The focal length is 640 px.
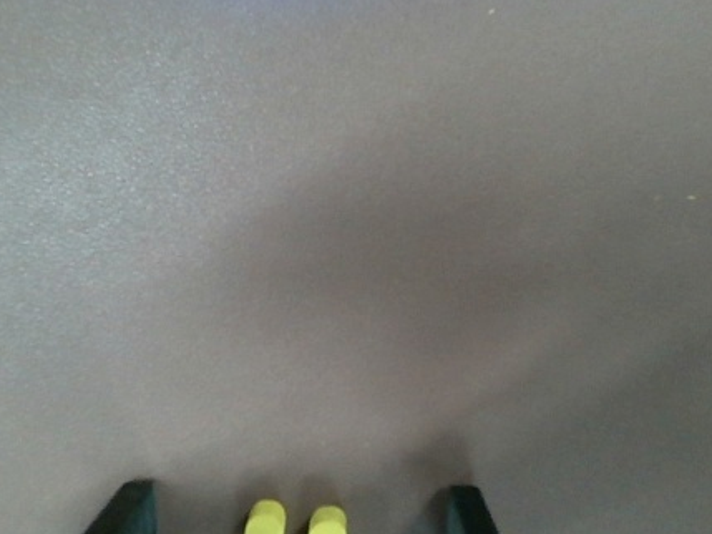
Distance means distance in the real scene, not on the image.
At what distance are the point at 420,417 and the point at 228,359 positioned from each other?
0.151ft

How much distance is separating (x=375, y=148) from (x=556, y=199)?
0.042 metres

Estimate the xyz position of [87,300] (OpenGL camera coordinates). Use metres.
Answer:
(-0.060, -0.008, -0.143)

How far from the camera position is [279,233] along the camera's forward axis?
142mm

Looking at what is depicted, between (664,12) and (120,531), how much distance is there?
16.0 cm

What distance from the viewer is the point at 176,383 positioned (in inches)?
5.71

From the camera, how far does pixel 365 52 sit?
0.139 metres

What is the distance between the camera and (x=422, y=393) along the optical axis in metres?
0.147

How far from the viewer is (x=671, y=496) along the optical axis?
5.94 inches

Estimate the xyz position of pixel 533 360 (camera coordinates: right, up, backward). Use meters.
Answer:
(0.041, -0.021, -0.147)

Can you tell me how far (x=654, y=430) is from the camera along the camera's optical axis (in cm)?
14.9

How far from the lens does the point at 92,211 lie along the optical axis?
0.141 meters

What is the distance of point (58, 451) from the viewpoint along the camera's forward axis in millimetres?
146

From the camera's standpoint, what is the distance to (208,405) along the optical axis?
146 millimetres

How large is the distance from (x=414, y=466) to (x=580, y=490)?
40 mm

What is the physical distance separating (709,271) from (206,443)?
12.1cm

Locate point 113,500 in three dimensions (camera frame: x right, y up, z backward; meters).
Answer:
(-0.054, -0.052, -0.141)
